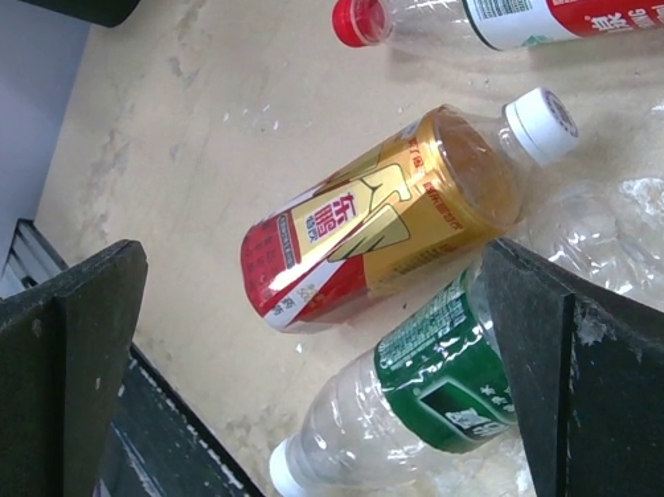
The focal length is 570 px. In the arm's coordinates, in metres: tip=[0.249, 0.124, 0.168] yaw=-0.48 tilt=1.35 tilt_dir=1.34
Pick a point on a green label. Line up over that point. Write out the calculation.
Green label: at (438, 365)
Where the gripper would land: (578, 303)
Offset right in the picture ≈ -0.030 m
Offset up in the picture ≈ -0.026 m
Picture right, in the arm's axes = (cos(yaw), sin(yaw)) = (cos(-0.48), sin(-0.48)) = (0.887, -0.462)
Picture up, in the arm's axes = (-sin(yaw), cos(yaw)) = (0.462, 0.887)
Move = offset right × picture right + offset up × picture up = -0.030 × (0.887, -0.462) + (-0.026) × (0.462, 0.887) = (-0.039, -0.009) m
Target = tip + move = (0.249, 0.124) + (-0.039, -0.009) = (0.210, 0.115) m
Distance to move = √((-0.039)² + (-0.009)²) = 0.040 m
Lined up to begin with (within 0.02 m)? 0.040 ≥ 0.02, so no
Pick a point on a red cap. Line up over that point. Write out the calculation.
Red cap: at (356, 13)
Where the gripper would land: (578, 303)
Offset right in the picture ≈ -0.077 m
Offset up in the picture ≈ 0.165 m
Picture right, in the arm's axes = (cos(yaw), sin(yaw)) = (cos(-0.48), sin(-0.48)) = (0.887, -0.462)
Picture up, in the arm's axes = (-sin(yaw), cos(yaw)) = (0.462, 0.887)
Move = offset right × picture right + offset up × picture up = -0.077 × (0.887, -0.462) + 0.165 × (0.462, 0.887) = (0.008, 0.182) m
Target = tip + move = (0.249, 0.124) + (0.008, 0.182) = (0.257, 0.306) m
Distance to move = √(0.008² + 0.182²) = 0.182 m
Lined up to begin with (within 0.02 m)? 0.182 ≥ 0.02, so no
